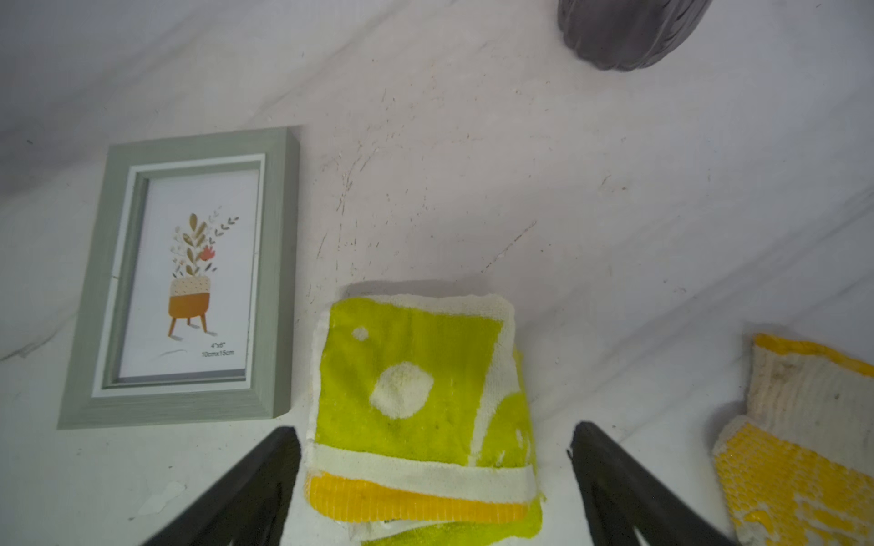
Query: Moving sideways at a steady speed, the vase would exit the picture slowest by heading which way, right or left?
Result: Left
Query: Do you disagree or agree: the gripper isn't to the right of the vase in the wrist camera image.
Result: Agree
